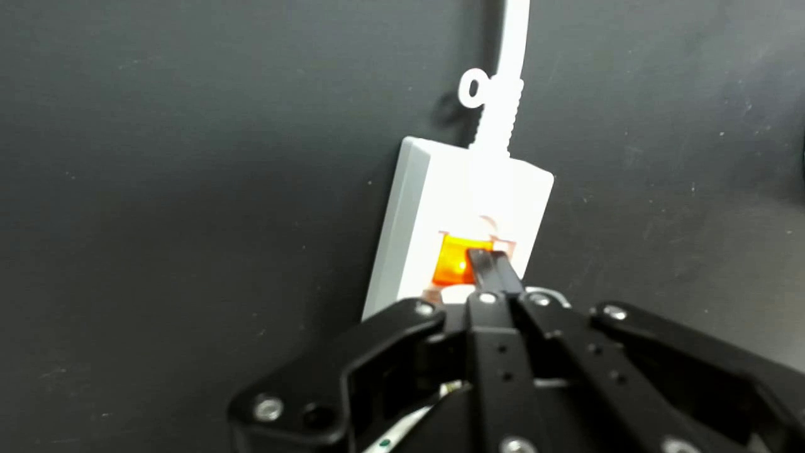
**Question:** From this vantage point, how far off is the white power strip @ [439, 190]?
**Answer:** Approximately 157 millimetres

